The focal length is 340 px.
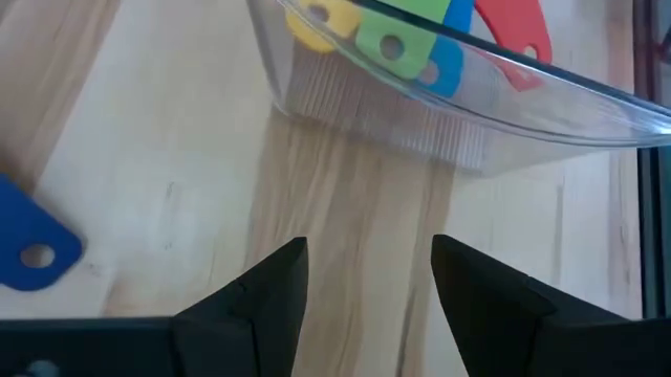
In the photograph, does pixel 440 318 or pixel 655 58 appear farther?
pixel 655 58

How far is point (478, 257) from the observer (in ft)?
0.285

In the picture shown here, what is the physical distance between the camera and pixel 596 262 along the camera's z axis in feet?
0.639

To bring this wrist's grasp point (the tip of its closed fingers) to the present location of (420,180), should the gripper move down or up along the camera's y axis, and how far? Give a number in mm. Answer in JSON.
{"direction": "up", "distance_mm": 25}

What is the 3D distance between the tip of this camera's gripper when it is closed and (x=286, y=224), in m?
0.067

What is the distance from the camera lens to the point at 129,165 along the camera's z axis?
0.158 metres

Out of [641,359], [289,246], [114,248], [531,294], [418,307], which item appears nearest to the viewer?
[641,359]

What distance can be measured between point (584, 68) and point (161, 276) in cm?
28.3

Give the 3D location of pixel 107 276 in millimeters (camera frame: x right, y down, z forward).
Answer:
(-100, 37, 146)

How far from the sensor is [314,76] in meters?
0.187

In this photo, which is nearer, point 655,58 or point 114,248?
point 114,248

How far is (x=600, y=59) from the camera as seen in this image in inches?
9.12

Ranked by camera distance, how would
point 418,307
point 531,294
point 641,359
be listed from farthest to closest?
point 418,307 → point 531,294 → point 641,359

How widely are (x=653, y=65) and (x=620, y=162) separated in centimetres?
8.8

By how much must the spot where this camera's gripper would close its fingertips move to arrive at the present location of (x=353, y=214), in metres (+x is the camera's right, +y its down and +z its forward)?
(-0.002, -0.008, 0.064)

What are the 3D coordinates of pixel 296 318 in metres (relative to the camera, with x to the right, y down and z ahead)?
(-0.011, 0.032, 0.086)

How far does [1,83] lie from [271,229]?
141 millimetres

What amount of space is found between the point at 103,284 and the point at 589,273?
25.0cm

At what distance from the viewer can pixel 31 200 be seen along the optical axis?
0.138 m

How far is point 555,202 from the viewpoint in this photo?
198mm

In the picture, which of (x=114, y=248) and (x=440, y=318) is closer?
(x=114, y=248)

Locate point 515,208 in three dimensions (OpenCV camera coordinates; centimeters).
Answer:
(10.1, 1.0, 19.2)

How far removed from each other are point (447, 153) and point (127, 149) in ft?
0.540

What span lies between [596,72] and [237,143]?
0.786 ft

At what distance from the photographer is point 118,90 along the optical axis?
165mm

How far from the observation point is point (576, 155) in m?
0.209

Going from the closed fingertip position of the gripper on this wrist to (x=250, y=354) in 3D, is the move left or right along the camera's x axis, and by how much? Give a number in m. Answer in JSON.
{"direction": "left", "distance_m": 0.025}
